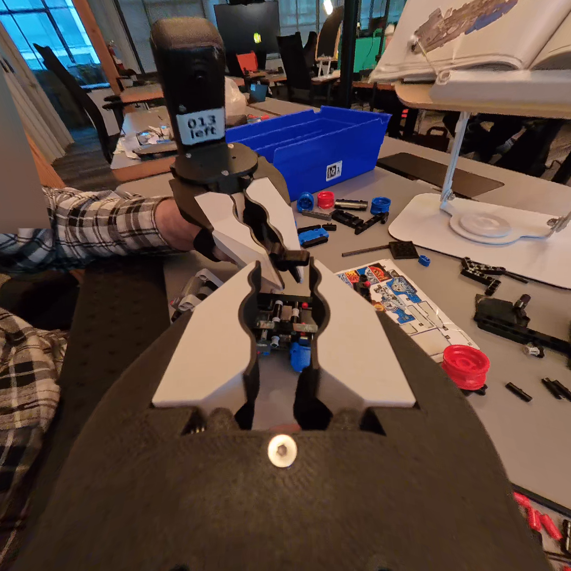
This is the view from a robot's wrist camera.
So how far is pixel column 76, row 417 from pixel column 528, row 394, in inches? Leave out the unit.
14.3
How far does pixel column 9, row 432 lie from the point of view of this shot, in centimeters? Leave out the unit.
15.6
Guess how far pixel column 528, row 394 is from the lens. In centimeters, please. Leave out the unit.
19.2
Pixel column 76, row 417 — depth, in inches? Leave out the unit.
7.6
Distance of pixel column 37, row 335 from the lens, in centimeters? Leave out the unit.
24.1
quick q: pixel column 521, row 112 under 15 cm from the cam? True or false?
False.
